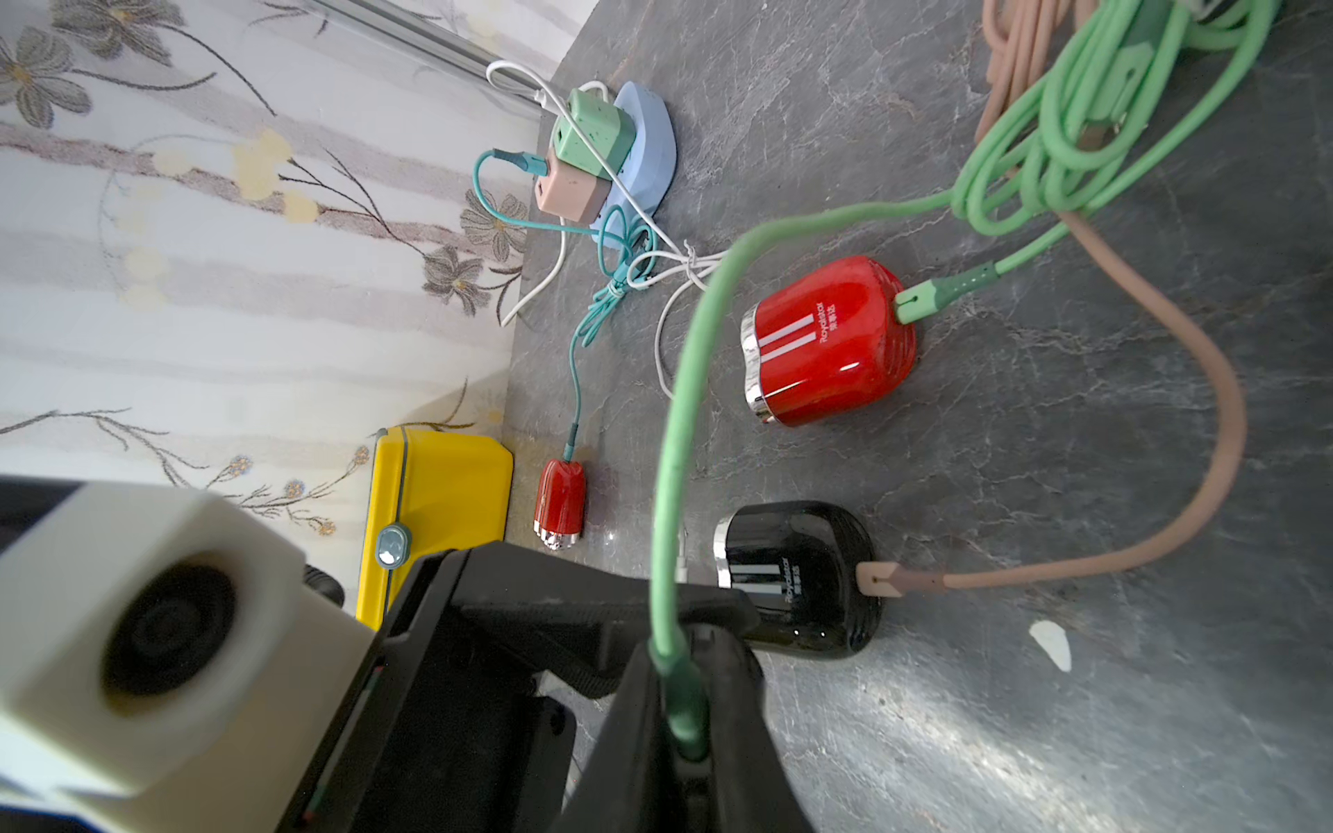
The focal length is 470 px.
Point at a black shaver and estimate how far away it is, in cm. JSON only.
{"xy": [789, 550], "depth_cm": 17.6}
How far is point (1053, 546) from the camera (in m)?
0.135
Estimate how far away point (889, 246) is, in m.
0.190
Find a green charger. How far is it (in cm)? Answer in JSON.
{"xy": [608, 125], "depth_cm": 32.2}
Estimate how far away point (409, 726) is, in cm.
10.5
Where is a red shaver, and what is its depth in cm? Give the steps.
Position in the image: (826, 345)
Endpoints: (745, 365), (895, 319)
Size in the image = sqrt((895 - 745)**2 + (365 - 319)**2) = 157 px
Physical size ~ 5.9 cm
Distance = focal length * physical size / size in the image = 470 * 5.9 / 157 = 17.7 cm
